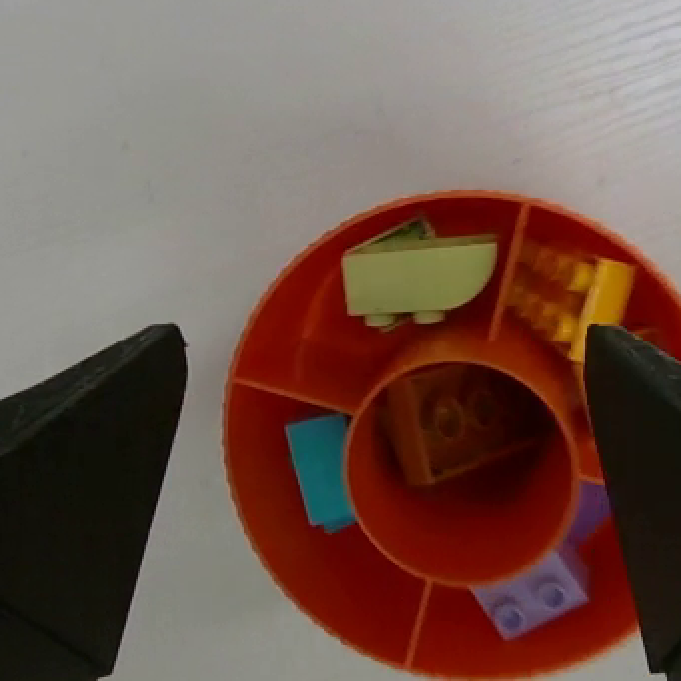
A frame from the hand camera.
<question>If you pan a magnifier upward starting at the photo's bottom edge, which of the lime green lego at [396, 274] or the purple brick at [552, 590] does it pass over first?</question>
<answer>The purple brick</answer>
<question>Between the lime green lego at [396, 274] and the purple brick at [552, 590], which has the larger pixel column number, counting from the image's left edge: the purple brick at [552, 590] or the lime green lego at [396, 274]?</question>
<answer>The purple brick</answer>
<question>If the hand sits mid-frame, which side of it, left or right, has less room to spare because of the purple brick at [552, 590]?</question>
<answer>Right</answer>
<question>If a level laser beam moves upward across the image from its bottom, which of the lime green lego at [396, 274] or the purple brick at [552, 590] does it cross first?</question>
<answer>The purple brick</answer>
